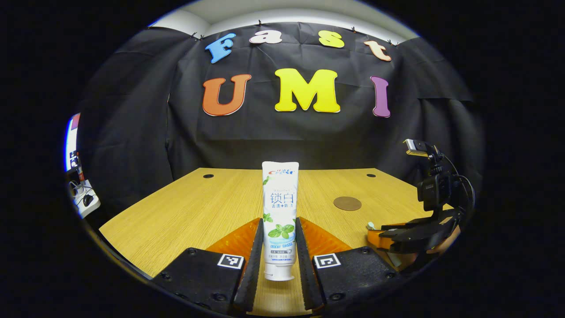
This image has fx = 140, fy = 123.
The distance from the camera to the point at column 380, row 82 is 22.9 inches.
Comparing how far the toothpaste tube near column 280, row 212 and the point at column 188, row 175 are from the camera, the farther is the point at column 188, row 175.
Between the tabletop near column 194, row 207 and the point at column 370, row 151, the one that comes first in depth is the tabletop near column 194, row 207.
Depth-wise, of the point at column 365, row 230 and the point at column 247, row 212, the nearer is the point at column 365, row 230.
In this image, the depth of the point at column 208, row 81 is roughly 24.3 inches.
